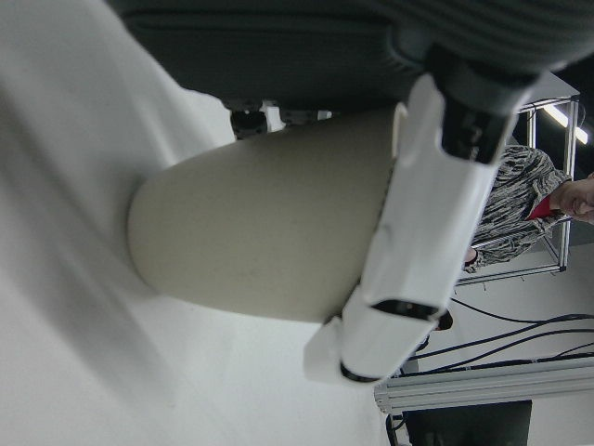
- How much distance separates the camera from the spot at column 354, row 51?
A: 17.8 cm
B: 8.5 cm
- B
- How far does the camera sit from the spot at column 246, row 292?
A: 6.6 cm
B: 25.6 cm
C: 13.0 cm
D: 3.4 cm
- C
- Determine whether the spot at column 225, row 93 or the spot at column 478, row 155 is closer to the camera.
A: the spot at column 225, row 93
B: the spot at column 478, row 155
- B
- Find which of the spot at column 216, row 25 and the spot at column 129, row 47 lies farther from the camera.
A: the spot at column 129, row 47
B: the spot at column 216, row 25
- A
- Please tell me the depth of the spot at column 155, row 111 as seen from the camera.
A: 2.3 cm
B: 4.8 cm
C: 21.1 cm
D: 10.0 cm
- C
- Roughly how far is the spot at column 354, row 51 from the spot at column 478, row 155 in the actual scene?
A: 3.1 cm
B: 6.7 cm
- A
